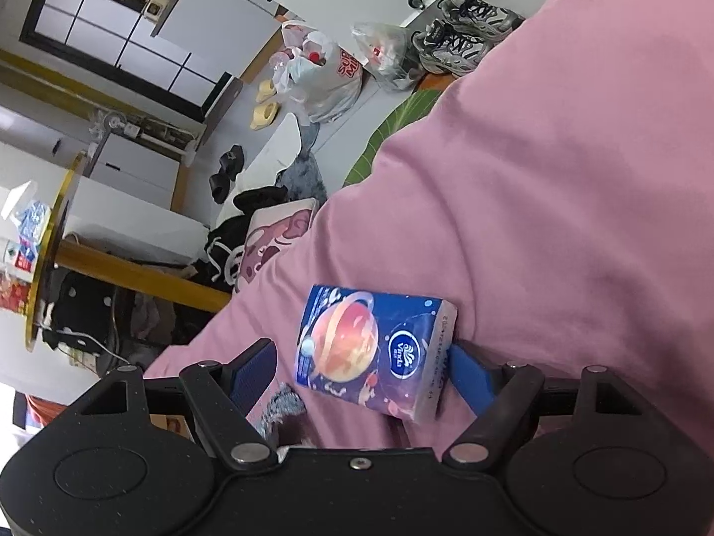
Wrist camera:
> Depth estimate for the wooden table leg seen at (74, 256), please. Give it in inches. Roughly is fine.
Roughly 29 inches.
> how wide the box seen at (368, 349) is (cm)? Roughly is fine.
Roughly 5 centimetres.
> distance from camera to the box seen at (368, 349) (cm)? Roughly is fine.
Roughly 15 centimetres.
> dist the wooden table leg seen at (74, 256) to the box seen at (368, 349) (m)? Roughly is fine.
Roughly 0.95 metres.
